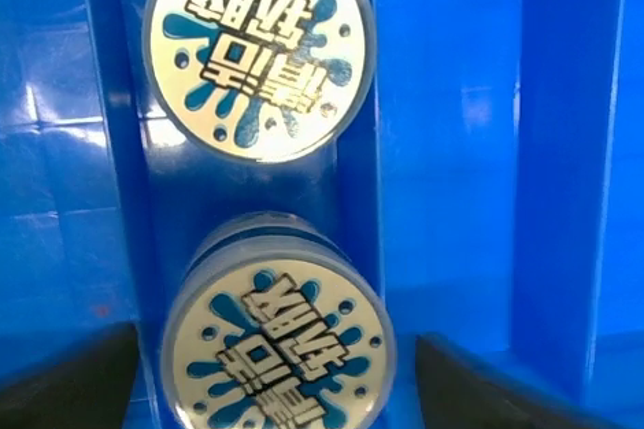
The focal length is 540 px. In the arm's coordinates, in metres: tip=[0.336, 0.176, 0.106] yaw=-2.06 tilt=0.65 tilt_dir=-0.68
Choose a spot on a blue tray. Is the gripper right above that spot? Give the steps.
Blue tray: at (546, 225)
Spot straight below the gripper: (272, 339)
Offset right in the picture ≈ 0.123 m
Offset up in the picture ≈ 0.020 m
Picture right, in the arm's axes = (cos(yaw), sin(yaw)) = (cos(-2.06), sin(-2.06)) = (-0.470, -0.883)
Picture up, in the arm's axes = (-sin(yaw), cos(yaw)) = (0.883, -0.470)
Move = offset right × picture right + offset up × picture up = 0.123 × (-0.470, -0.883) + 0.020 × (0.883, -0.470) = (-0.040, -0.118) m
Goal = tip + move = (0.336, 0.176) + (-0.040, -0.118) = (0.296, 0.058) m
Distance to move = √((-0.040)² + (-0.118)²) = 0.125 m
Lined up (within 0.02 m)? 0.125 ≥ 0.02, so no
